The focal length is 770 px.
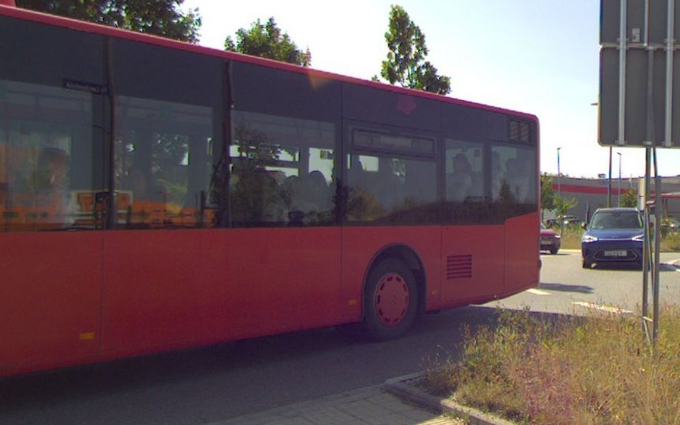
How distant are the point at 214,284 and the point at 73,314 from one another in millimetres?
1255

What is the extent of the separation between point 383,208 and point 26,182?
3920 mm

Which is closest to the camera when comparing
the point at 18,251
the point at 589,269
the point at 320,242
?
the point at 18,251

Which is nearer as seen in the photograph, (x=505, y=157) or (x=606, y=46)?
(x=606, y=46)

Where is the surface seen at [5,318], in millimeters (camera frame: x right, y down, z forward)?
(-2287, 705, 5863)

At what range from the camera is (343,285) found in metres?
8.24

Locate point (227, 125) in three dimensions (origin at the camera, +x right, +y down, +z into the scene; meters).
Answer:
(-1.37, -1.05, 9.99)

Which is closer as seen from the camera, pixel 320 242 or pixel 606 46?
pixel 606 46

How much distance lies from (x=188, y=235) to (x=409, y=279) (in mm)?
3089

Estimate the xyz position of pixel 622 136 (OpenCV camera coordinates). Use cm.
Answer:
(260, -67, 682)

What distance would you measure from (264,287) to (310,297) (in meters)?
0.57

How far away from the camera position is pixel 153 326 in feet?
22.1

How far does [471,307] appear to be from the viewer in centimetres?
1122

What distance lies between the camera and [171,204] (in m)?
7.11

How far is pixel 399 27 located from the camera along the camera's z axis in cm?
1878

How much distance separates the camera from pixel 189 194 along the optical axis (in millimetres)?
7202

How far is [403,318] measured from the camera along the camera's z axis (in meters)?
9.09

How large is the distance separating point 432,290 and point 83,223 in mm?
4594

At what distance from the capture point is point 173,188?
281 inches

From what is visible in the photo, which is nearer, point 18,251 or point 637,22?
point 18,251

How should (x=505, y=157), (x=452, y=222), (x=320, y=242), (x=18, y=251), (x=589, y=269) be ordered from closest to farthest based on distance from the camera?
(x=18, y=251) < (x=320, y=242) < (x=452, y=222) < (x=505, y=157) < (x=589, y=269)

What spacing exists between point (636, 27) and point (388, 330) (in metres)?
4.43

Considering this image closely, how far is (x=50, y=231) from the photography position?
611 cm
